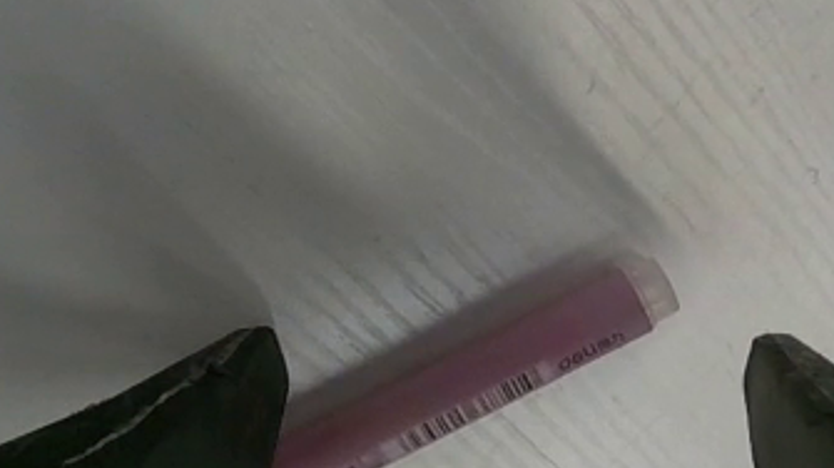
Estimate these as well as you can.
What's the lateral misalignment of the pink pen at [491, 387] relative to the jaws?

left: 0.003 metres

